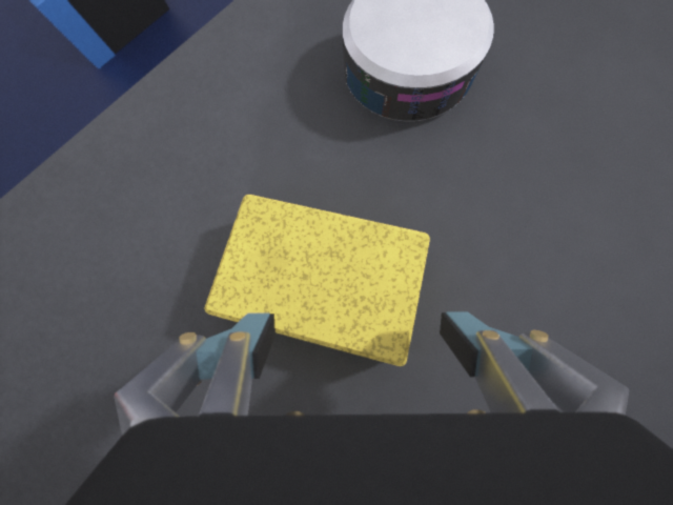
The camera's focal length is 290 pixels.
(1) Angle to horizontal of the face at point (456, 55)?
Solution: Approx. 0°.
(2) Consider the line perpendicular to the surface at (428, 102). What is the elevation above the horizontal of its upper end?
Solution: Approx. 0°.
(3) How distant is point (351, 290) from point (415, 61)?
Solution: Approx. 5.0 inches.
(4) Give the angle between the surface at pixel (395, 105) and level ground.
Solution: Approx. 90°.
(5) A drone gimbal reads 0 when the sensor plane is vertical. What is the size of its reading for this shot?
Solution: Approx. 76°.
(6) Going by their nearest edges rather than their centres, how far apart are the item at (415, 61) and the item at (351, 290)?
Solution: Approx. 3.0 inches.
